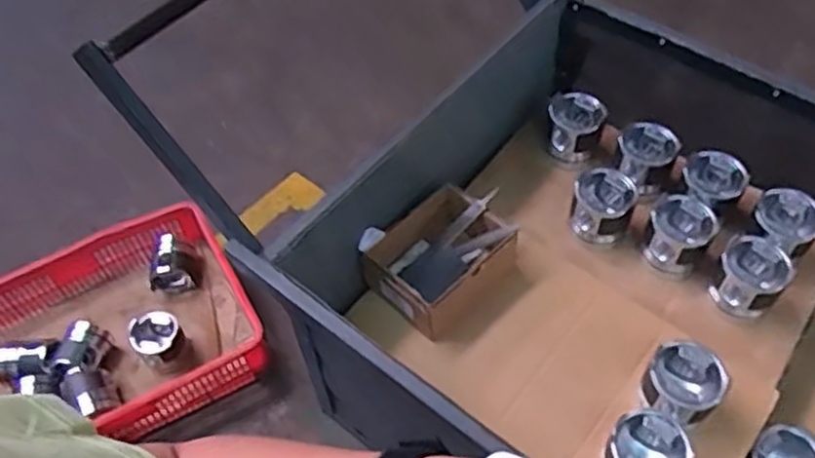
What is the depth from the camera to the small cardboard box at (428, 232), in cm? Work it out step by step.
Opposite edges: (486, 208), (390, 305)
Physical size across the view ≈ 21.3 cm
Apparent size = √((486 - 390)² + (305 - 208)²) = 136 px
Focal length ≈ 720 px
Distance from the camera = focal length × physical size / apparent size = 720 × 21.3 / 136 = 112.8 cm
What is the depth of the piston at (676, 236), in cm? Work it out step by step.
Opposite edges: (699, 200), (653, 267)
Physical size across the view ≈ 12.9 cm
Apparent size = √((699 - 653)² + (267 - 200)²) = 81 px
Distance from the camera = focal length × physical size / apparent size = 720 × 12.9 / 81 = 114.7 cm
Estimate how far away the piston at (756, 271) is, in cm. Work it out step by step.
Opposite edges: (776, 244), (722, 310)
Physical size across the view ≈ 13.0 cm
Apparent size = √((776 - 722)² + (310 - 244)²) = 85 px
Distance from the camera = focal length × physical size / apparent size = 720 × 13.0 / 85 = 110.1 cm
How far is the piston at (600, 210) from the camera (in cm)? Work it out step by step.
Opposite edges: (603, 166), (603, 245)
Physical size across the view ≈ 12.8 cm
Apparent size = 245 - 166 = 79 px
Distance from the camera = focal length × physical size / apparent size = 720 × 12.8 / 79 = 116.7 cm
